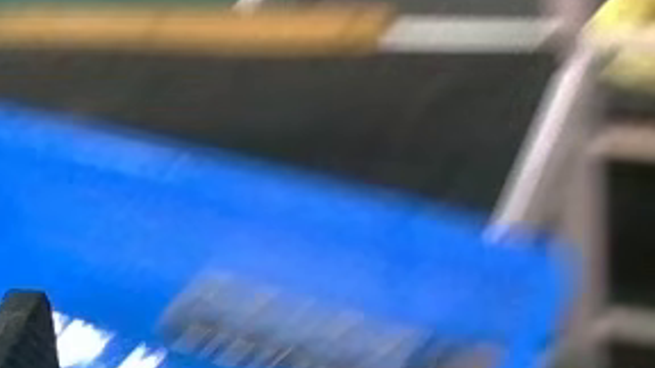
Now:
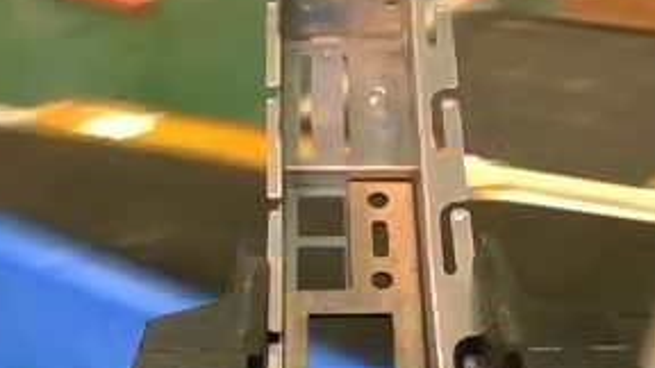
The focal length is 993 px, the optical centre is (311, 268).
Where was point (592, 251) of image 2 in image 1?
[474, 74]
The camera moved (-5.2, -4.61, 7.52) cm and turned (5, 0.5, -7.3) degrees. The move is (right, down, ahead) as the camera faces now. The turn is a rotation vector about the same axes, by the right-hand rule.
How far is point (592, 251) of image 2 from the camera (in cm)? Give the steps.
In image 1: (474, 74)
Lens distortion: small
With the camera's turn undone = (474, 74) rotated by (-5, -0.5, 7.3) degrees = (481, 184)
Parallax in x = 481 - 592 = -111 px
Pixels from centre = 481 - 311 = 170 px
Depth = (focal length * move right - pixels from centre * move ahead) / parallax = (993 * (-5.2) - 170 * 7.52) / (-111) = (-5163.6 - 1278.4) / (-111) = -6442 / (-111) = 58.0 cm
